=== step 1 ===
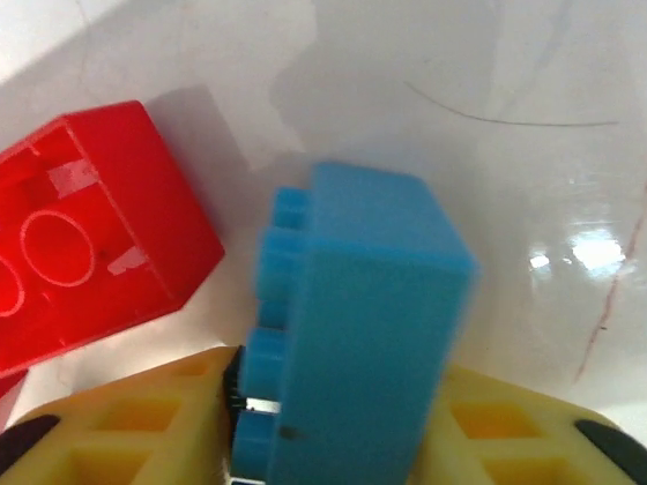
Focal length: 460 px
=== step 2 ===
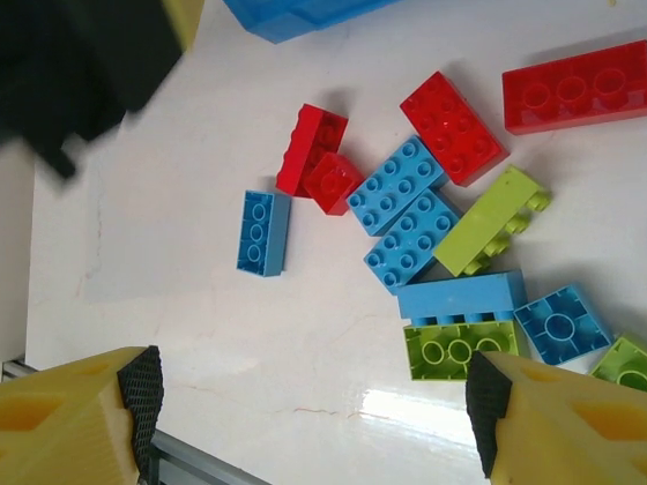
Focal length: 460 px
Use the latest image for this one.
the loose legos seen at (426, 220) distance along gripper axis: 169 millimetres
